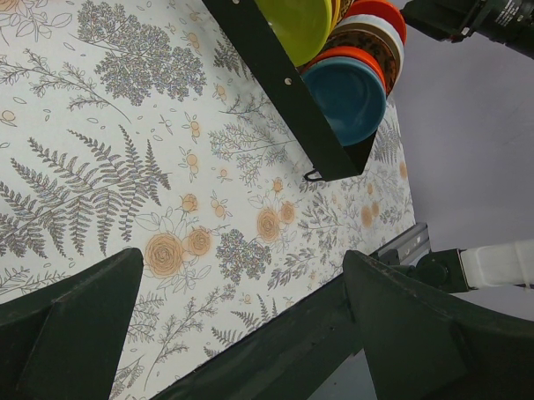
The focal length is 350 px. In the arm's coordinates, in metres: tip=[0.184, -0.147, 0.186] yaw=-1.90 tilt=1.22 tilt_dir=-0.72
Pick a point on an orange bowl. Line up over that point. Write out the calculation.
Orange bowl: pixel (346, 52)
Going straight down, the gripper lands at: (85, 264)
Error right in the image: about 0.233 m
Error up in the image: about 0.249 m
Image right, in the arm's axes = (cos(yaw), sin(yaw)) = (cos(-1.90), sin(-1.90)) = (-0.323, -0.946)
Image up, in the arm's axes = (-sin(yaw), cos(yaw)) = (0.946, -0.323)
Move = error right * image right + error up * image up = 0.233 * (-0.323, -0.946) + 0.249 * (0.946, -0.323) = (0.160, -0.301) m
New position = tip + move = (0.184, -0.147) + (0.160, -0.301) = (0.344, -0.448) m
Length of the move = sqrt(0.160^2 + (-0.301)^2) = 0.341 m
Lined up to begin with (within 0.02 m)? 0.341 >= 0.02, so no
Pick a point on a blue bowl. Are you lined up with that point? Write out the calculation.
Blue bowl: pixel (344, 87)
Going straight down, the gripper lands at: (85, 264)
Error right in the image: about 0.261 m
Error up in the image: about 0.223 m
Image right, in the arm's axes = (cos(yaw), sin(yaw)) = (cos(-1.90), sin(-1.90)) = (-0.323, -0.946)
Image up, in the arm's axes = (-sin(yaw), cos(yaw)) = (0.946, -0.323)
Move = error right * image right + error up * image up = 0.261 * (-0.323, -0.946) + 0.223 * (0.946, -0.323) = (0.127, -0.319) m
New position = tip + move = (0.184, -0.147) + (0.127, -0.319) = (0.311, -0.466) m
Length of the move = sqrt(0.127^2 + (-0.319)^2) = 0.343 m
Lined up (within 0.02 m)? 0.343 >= 0.02, so no
